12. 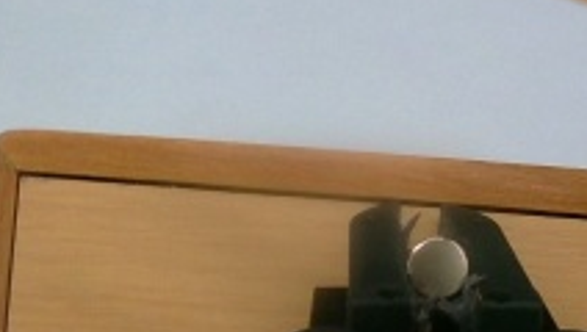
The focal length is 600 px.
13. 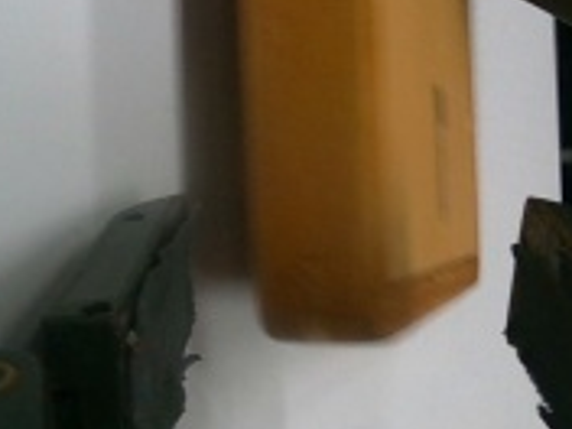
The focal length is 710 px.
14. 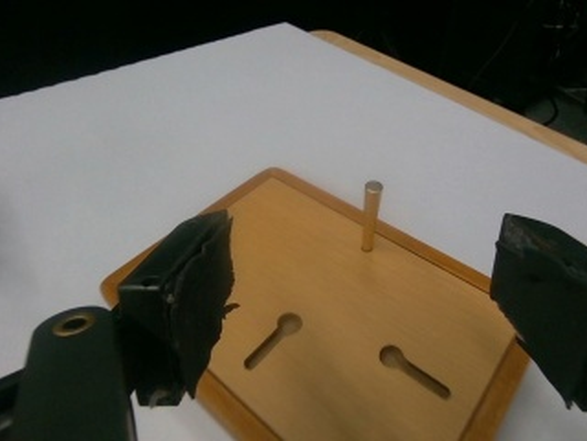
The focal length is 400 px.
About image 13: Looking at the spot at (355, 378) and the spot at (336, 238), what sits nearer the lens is the spot at (336, 238).
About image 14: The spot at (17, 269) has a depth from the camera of 231 millimeters.
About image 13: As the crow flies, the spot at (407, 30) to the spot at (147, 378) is 76 millimeters.
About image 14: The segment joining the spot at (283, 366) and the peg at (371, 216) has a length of 75 millimeters.
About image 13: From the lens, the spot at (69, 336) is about 61 millimeters away.
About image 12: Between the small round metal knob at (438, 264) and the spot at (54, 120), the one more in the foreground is the small round metal knob at (438, 264).
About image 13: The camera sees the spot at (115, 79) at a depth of 108 millimeters.
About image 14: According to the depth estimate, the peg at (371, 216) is 180 millimeters from the camera.
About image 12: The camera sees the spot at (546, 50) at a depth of 322 millimeters.
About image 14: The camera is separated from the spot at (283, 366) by 158 millimeters.
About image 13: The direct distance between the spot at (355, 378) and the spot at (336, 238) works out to 91 millimeters.
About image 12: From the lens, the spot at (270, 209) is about 100 millimeters away.
